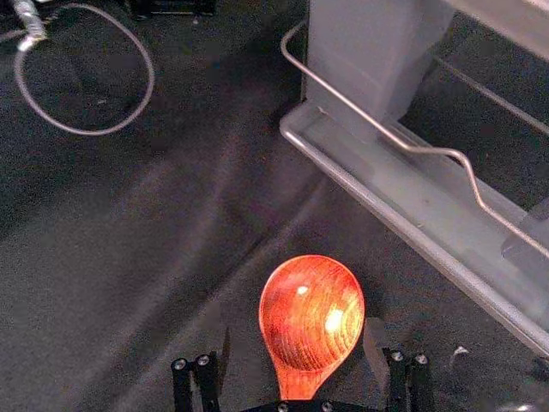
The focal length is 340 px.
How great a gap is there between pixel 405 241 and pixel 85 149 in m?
0.254

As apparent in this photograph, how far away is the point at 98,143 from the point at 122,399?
18.8cm

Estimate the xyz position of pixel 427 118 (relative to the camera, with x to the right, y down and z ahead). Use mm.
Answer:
(130, -75, 284)

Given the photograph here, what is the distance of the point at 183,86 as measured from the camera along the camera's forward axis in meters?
0.295

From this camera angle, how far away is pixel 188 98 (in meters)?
0.290

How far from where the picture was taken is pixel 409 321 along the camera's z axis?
0.214 meters

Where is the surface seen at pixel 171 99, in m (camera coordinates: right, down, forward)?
(-0.088, -0.092, 0.289)

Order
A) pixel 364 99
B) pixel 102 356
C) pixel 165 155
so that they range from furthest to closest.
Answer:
1. pixel 165 155
2. pixel 102 356
3. pixel 364 99

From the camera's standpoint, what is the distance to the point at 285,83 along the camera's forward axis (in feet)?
0.962

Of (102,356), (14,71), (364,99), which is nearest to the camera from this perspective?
(364,99)

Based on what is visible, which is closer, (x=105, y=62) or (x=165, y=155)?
(x=165, y=155)

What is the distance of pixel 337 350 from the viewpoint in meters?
0.190

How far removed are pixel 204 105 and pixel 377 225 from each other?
0.565 feet

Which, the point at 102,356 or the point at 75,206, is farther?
the point at 75,206

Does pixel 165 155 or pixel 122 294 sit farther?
pixel 165 155

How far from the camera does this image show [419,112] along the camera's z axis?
286 millimetres

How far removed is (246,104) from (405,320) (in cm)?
20.5

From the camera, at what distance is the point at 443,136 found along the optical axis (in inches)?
10.89

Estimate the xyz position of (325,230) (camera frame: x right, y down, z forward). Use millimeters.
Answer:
(37, 17, 240)

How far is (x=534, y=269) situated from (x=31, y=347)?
0.295 meters

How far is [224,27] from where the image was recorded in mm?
324

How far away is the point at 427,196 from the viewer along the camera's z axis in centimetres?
23.6

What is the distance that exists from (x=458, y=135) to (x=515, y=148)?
0.044 m
